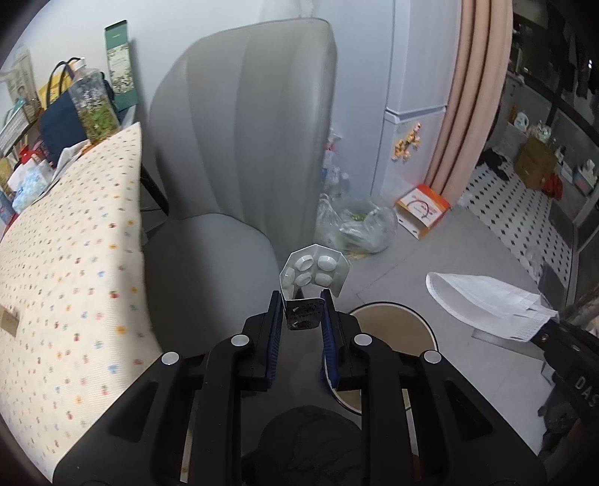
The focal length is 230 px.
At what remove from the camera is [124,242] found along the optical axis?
0.184 meters

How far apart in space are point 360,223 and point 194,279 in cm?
62.4

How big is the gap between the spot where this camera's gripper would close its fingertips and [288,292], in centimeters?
2.7

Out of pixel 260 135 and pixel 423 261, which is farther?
pixel 423 261

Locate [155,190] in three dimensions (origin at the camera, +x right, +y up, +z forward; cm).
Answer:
(-59.9, 20.3, 81.5)

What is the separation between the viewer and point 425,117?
2.440 feet

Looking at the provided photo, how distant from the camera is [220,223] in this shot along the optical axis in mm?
576

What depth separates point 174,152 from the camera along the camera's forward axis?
47.1 centimetres

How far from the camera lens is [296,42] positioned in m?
0.244

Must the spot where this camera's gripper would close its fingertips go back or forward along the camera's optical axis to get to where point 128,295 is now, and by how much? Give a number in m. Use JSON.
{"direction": "forward", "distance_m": 0.022}

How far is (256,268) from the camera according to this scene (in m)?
0.491

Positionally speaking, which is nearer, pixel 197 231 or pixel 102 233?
pixel 102 233

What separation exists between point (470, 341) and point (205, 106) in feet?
3.987

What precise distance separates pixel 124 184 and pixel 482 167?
226.6cm

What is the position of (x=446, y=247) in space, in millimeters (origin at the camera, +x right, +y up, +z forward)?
(749, -42, 1000)

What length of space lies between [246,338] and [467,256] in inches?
49.29

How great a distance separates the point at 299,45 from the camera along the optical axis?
0.240 meters

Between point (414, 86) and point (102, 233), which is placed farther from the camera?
point (414, 86)

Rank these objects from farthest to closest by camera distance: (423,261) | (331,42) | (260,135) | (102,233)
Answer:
(423,261) > (260,135) > (331,42) > (102,233)

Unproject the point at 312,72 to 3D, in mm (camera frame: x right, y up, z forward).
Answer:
(17, 210, 235)

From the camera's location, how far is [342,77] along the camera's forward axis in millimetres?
724

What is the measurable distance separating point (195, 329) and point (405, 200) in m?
1.054

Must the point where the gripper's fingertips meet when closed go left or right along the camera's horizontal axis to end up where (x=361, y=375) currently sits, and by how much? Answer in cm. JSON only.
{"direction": "right", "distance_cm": 2.1}

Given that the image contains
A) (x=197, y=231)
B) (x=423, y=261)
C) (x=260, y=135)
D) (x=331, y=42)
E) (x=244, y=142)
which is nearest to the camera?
(x=331, y=42)

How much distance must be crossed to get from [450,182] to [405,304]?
0.690m

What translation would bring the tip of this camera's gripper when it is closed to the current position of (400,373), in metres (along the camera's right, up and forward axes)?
(0.034, -0.010, -0.068)

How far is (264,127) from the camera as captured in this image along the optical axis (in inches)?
14.10
